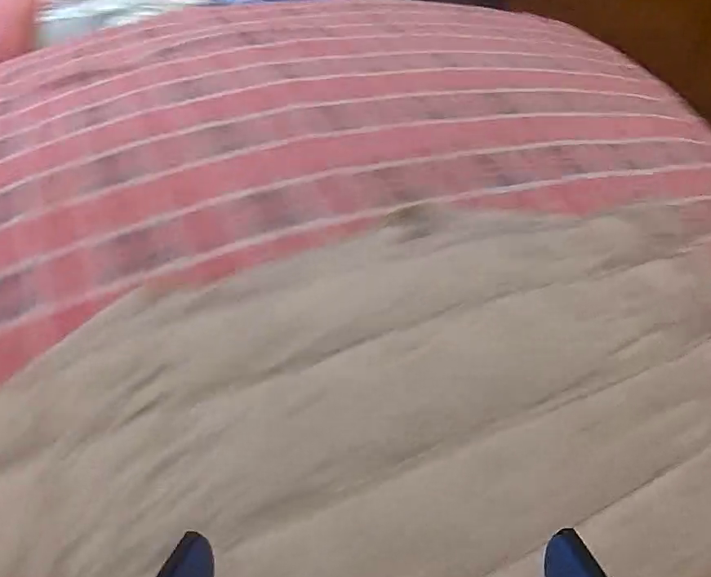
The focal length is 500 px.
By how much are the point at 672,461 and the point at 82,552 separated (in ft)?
1.006

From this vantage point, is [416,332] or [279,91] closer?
[416,332]

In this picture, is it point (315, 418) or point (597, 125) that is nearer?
point (315, 418)

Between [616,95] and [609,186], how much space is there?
0.247m

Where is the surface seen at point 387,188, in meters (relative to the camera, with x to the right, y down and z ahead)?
(0.022, -0.072, 0.357)

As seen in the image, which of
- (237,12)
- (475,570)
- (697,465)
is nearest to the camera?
(475,570)

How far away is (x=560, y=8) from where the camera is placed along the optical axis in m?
1.700

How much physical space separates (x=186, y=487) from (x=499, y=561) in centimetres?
14.1

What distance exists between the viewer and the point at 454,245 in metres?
0.297

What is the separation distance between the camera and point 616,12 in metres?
1.477

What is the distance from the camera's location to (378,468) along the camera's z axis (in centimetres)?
20.8

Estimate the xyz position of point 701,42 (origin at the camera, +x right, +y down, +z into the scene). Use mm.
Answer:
(1083, -894, 1212)

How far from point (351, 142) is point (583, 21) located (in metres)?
1.796

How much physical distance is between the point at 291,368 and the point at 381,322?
5.1 cm

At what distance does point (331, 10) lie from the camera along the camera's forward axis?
0.593 metres

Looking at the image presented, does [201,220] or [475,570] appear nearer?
[475,570]

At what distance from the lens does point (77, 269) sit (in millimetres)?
276

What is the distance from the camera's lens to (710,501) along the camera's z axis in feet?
0.707

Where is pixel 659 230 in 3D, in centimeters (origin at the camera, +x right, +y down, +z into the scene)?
(25.2, -6.2, 36.7)

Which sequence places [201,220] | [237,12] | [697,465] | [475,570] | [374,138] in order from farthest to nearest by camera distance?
[237,12] > [374,138] > [201,220] > [697,465] > [475,570]

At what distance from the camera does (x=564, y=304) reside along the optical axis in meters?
0.288

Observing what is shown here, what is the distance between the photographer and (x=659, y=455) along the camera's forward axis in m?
0.232

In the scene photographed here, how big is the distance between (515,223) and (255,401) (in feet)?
0.728
